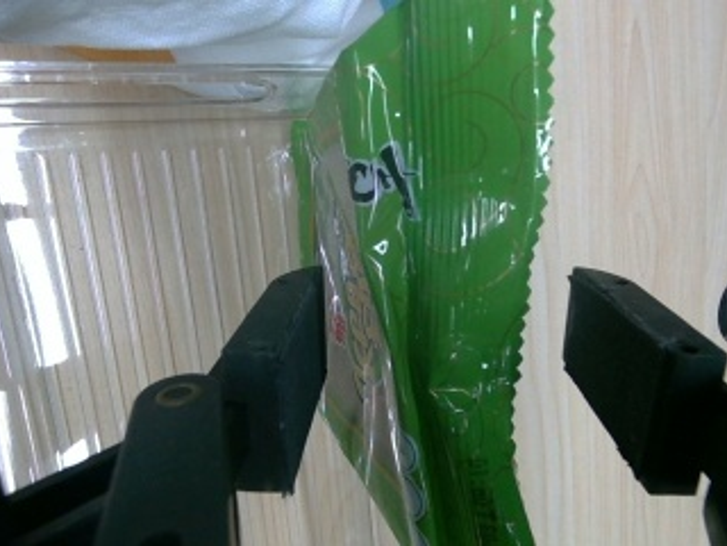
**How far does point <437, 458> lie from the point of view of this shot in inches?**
roughly 3.3 inches

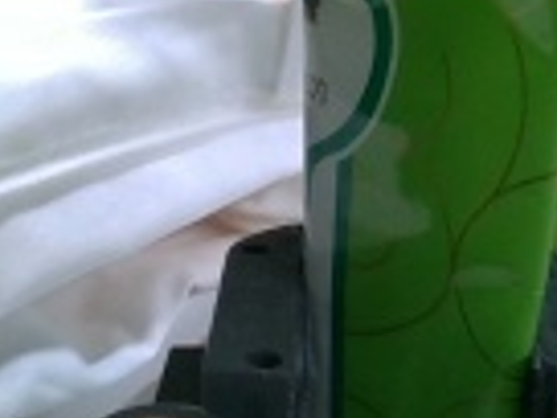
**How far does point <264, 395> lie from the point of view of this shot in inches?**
roughly 3.2 inches

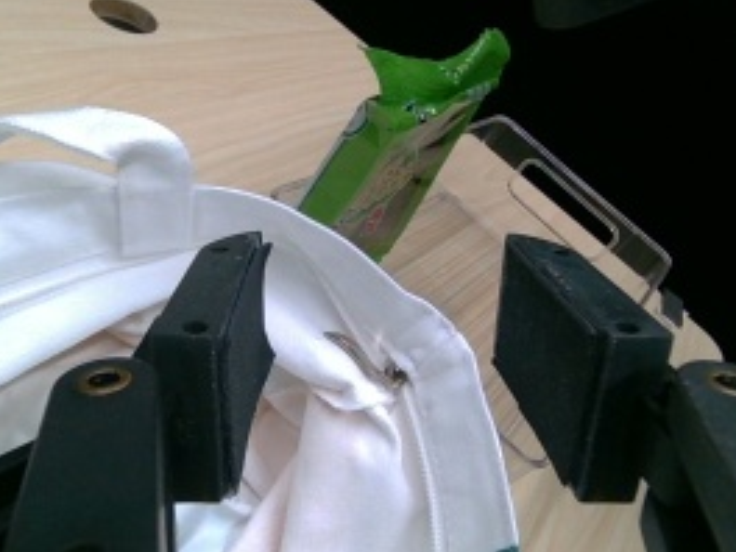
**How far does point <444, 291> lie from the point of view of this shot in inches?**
roughly 15.9 inches

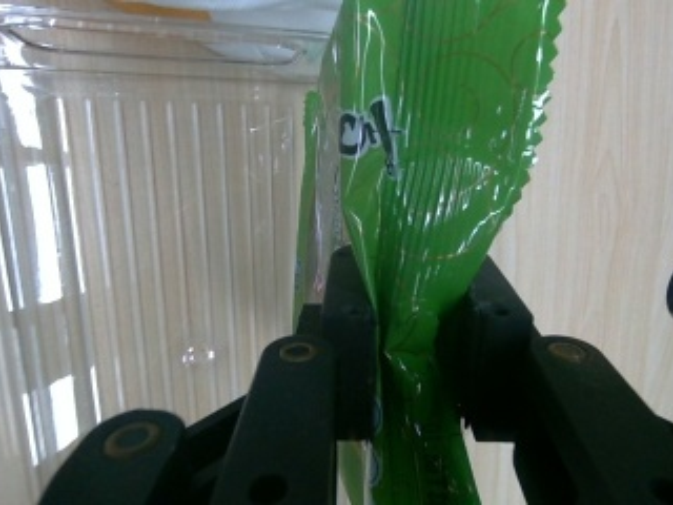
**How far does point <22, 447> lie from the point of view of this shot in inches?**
roughly 8.4 inches

